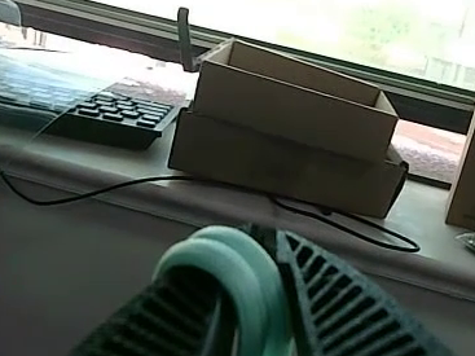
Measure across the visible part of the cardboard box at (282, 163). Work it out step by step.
Physical size ≈ 19.5 cm
Edge pixels: (173, 143), (402, 186)
Size in the image = √((402 − 173)² + (186 − 143)²) = 233 px
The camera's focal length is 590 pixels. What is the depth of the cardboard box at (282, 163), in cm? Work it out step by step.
Distance from the camera = focal length × physical size / size in the image = 590 × 19.5 / 233 = 49.4 cm
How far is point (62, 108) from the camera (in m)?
0.535
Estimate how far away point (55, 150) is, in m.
0.496
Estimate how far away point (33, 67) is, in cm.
64.3
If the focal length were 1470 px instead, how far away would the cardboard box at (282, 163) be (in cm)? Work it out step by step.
Distance from the camera = focal length × physical size / size in the image = 1470 × 19.5 / 233 = 123.0 cm
